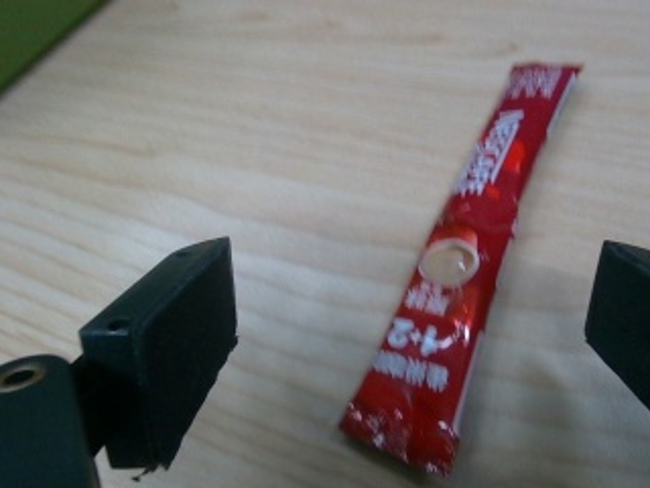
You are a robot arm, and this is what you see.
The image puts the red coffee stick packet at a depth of 102 millimetres.
